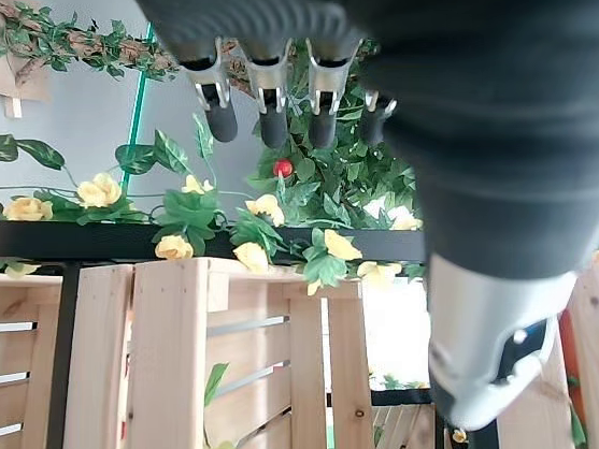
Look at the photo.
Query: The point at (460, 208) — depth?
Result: 5.8 cm
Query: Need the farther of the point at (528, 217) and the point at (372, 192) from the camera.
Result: the point at (372, 192)
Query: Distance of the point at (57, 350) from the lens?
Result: 22.3 cm
